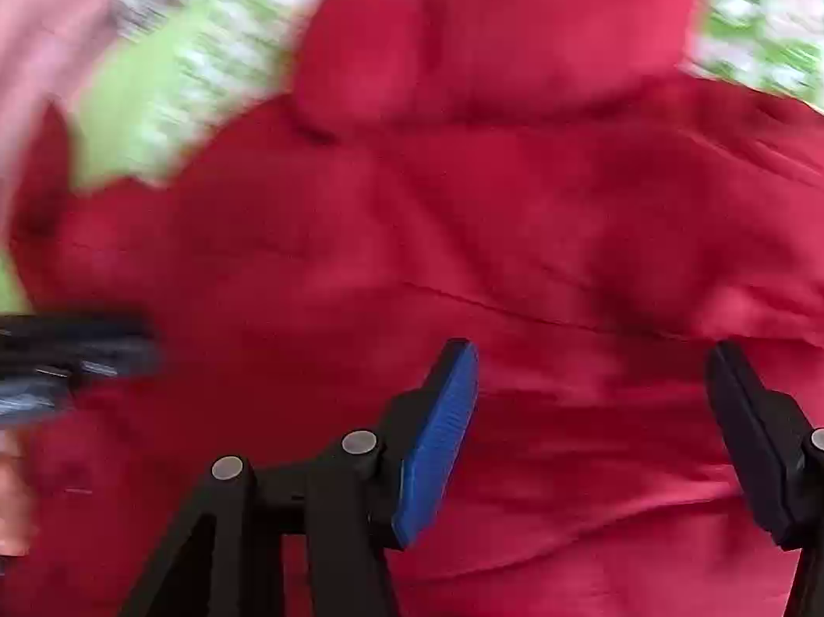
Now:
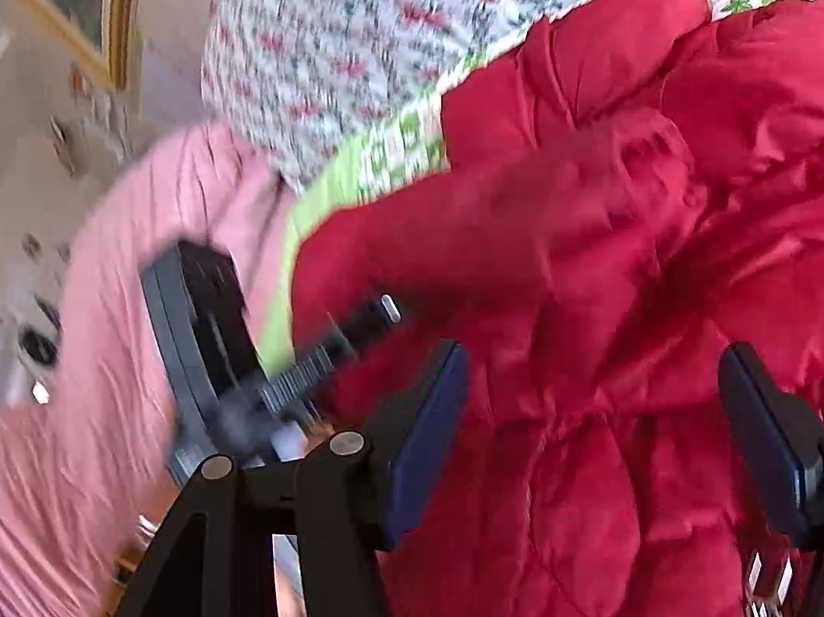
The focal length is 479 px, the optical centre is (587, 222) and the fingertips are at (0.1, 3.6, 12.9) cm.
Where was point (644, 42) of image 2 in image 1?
[601, 61]
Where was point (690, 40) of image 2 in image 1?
[660, 90]
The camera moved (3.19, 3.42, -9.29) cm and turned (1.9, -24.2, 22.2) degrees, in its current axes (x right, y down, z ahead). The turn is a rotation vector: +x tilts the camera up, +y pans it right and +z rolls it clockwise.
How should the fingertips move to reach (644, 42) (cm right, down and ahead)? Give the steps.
In image 1: (601, 61)
Lens distortion: small
Corrected for the turn = (601, 61) rotated by (-1.9, 24.2, -22.2) degrees = (745, 33)
Disparity in x = 745 − 644 = 101 px
Pixels from centre = 745 − 587 = 158 px
Depth = (focal length × move right − pixels from centre × move ahead) ÷ disparity = (479 × 3.19 − 158 × (-9.29)) ÷ 101 = (1528.01 − (-1467.82)) ÷ 101 = 2995.83 ÷ 101 = 29.7 cm
Right of the camera ≈ 3.7 cm
Down from the camera ≈ -11.8 cm
Offset = (right, down, depth) − fingertips = (3.7, -11.8, 29.7) − (0.1, 3.6, 12.9) = (3.6, -15.4, 16.8) cm
Would the fingertips close on that exact spot? no
